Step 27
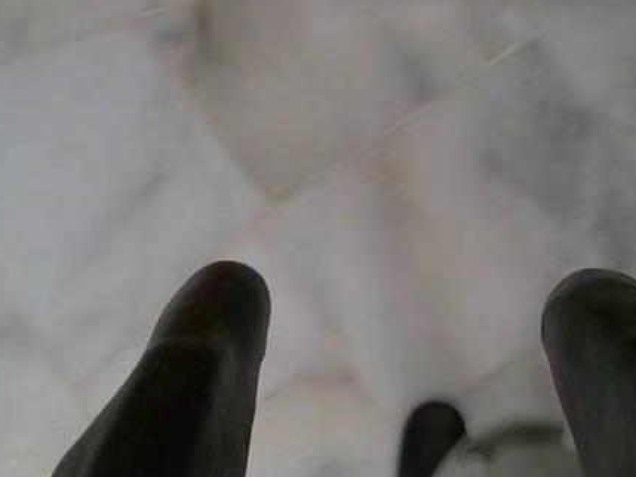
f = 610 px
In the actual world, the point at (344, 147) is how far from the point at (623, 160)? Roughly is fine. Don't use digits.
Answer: thirty centimetres
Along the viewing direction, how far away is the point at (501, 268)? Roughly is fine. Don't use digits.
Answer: sixty-two centimetres
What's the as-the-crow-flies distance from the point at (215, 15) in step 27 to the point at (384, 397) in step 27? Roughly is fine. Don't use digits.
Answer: forty-five centimetres
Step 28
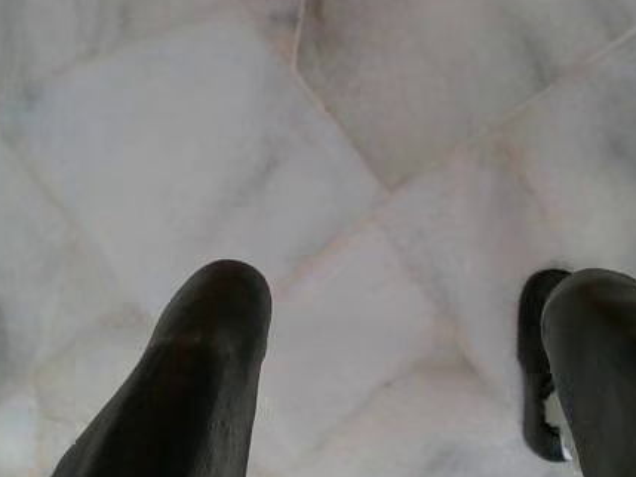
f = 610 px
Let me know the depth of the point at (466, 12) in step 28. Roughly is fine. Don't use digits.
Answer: sixty-three centimetres
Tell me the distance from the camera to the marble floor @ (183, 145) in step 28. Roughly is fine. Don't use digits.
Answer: sixty-seven centimetres
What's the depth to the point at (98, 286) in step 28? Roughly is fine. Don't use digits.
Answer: sixty-eight centimetres
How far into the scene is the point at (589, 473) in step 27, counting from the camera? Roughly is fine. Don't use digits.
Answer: eight centimetres
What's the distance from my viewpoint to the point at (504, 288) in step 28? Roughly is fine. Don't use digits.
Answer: sixty-two centimetres
